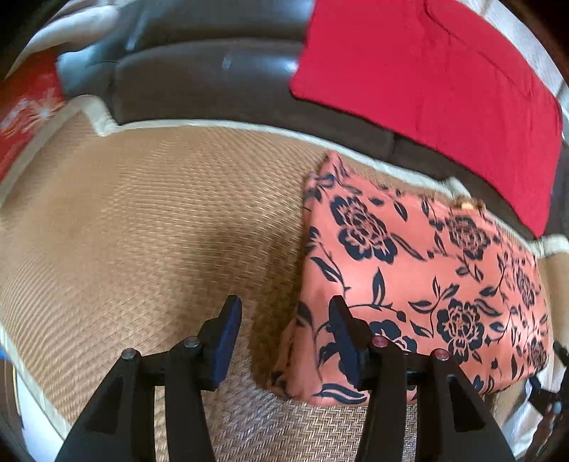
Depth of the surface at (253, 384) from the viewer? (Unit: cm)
13.1 cm
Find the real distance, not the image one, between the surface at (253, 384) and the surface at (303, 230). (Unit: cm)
13.7 cm
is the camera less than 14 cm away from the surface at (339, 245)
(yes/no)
no
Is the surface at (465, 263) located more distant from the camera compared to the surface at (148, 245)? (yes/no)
yes
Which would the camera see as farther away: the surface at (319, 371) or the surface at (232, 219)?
the surface at (232, 219)
